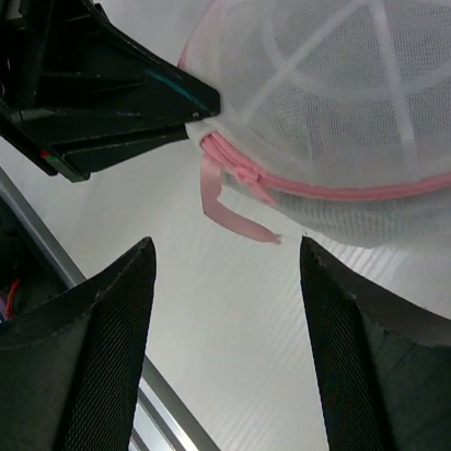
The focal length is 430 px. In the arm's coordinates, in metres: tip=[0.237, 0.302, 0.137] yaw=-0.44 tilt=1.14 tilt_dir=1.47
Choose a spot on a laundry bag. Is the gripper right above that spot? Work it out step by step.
Laundry bag: pixel (399, 90)
Going straight down, the gripper lands at: (353, 252)
Gap right in the image ~ 0.054 m
Gap up in the image ~ 0.055 m
Image right, in the arm's axes = (cos(yaw), sin(yaw)) = (cos(-0.44), sin(-0.44)) = (0.905, -0.426)
Image up, in the arm's axes = (-sin(yaw), cos(yaw)) = (0.426, 0.905)
Move = gap right * image right + gap up * image up = 0.054 * (0.905, -0.426) + 0.055 * (0.426, 0.905) = (0.072, 0.027) m
Target = tip + move = (0.237, 0.302) + (0.072, 0.027) = (0.309, 0.329) m
Length of the move = sqrt(0.072**2 + 0.027**2) = 0.077 m
Lined up (within 0.02 m)? 0.077 >= 0.02, so no
